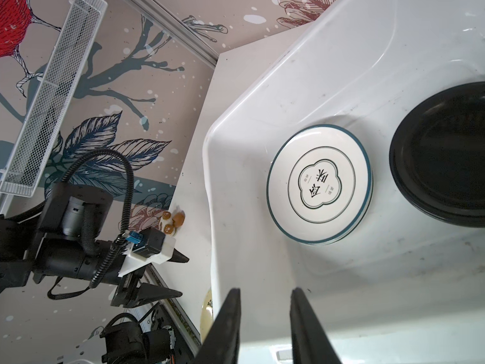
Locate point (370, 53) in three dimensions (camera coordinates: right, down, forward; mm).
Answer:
(181, -169, 280)

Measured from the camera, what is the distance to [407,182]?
0.244 metres

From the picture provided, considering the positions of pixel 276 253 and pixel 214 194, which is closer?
pixel 214 194

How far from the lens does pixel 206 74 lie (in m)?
0.809

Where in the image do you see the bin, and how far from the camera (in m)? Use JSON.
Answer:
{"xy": [390, 53], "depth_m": 0.279}

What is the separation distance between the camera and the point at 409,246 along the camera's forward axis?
24.9 centimetres

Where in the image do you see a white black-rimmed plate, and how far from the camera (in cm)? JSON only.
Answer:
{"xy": [320, 185], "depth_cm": 33.0}

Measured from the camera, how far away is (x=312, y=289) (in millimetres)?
325

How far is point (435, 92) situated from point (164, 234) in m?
0.426

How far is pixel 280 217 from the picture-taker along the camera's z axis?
36.3cm

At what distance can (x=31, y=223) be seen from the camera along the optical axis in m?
0.334

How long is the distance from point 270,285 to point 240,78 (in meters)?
0.526

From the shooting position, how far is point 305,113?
14.18 inches

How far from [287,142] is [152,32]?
0.590m

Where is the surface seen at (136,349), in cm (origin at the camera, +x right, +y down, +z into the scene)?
(-21.4, 32.1, 47.2)

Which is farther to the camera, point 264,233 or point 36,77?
point 36,77

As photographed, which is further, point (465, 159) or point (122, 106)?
point (122, 106)

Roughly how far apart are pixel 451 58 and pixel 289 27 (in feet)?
1.250

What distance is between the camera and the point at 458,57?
24.9 cm
